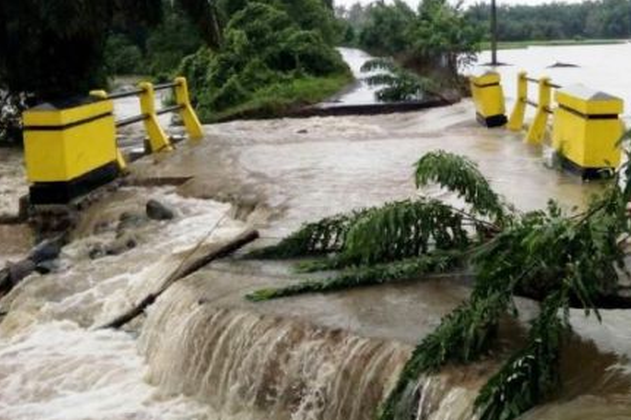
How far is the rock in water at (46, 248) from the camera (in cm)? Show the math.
Opposite edges: (28, 254), (63, 245)
True size ~ 36.4 cm
Apparent size = sqrt((63 - 28)**2 + (254 - 245)**2) = 36 px
Focal length ~ 900 px
Distance = focal length * true size / apparent size = 900 * 36.4 / 36 = 910.0 cm
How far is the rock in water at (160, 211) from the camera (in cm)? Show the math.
Opposite edges: (146, 202), (173, 217)
True size ~ 33.4 cm
Apparent size = sqrt((173 - 146)**2 + (217 - 202)**2) = 31 px
Distance = focal length * true size / apparent size = 900 * 33.4 / 31 = 969.7 cm
